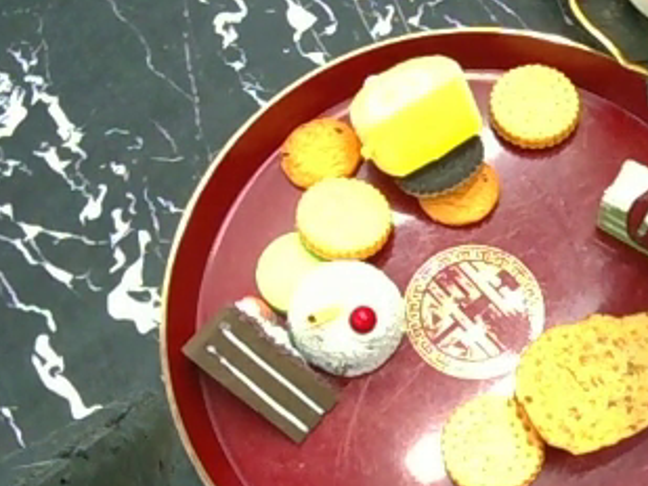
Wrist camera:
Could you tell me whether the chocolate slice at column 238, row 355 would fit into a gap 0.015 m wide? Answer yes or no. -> No
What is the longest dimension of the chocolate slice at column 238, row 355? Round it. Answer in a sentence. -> The longest visible dimension of the chocolate slice at column 238, row 355 is 0.07 m.
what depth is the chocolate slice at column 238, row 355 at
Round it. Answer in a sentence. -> From the viewpoint of this photo, the chocolate slice at column 238, row 355 is 0.42 m away.
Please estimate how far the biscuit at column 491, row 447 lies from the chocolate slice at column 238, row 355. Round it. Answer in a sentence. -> The estimated distance from the chocolate slice at column 238, row 355 to the biscuit at column 491, row 447 is 0.12 m.
